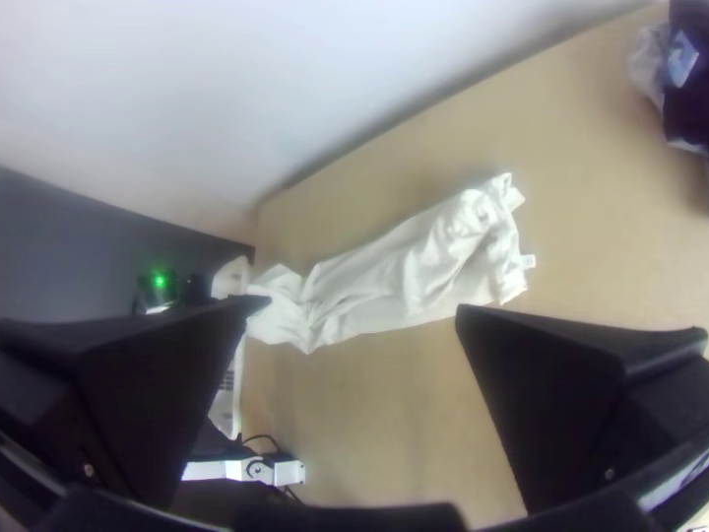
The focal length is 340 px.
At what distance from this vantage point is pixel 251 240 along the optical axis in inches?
71.69

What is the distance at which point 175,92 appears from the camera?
2.142ft

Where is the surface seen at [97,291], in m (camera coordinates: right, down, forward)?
(-1.271, 0.168, 1.328)

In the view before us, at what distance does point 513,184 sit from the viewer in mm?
398

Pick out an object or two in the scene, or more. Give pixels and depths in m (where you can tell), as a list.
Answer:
- small white tag (527, 262): 0.366 m
- blue-and-white label (683, 60)

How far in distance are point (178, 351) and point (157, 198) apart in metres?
1.544

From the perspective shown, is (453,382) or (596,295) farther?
(453,382)

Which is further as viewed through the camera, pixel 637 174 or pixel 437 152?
pixel 437 152

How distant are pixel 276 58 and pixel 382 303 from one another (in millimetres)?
510

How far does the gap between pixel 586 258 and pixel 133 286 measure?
1.805 metres

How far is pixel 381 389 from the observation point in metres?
0.504

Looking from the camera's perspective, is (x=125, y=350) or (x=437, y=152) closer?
(x=125, y=350)

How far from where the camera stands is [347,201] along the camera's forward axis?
2.195 feet

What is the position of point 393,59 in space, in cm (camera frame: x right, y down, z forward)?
(7.7, -39.6, 56.4)

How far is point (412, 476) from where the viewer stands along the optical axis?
1.384 feet

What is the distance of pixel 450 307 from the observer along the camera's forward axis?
1.400ft

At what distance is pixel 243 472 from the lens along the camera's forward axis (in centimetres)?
55.9

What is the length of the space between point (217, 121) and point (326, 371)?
0.673 metres
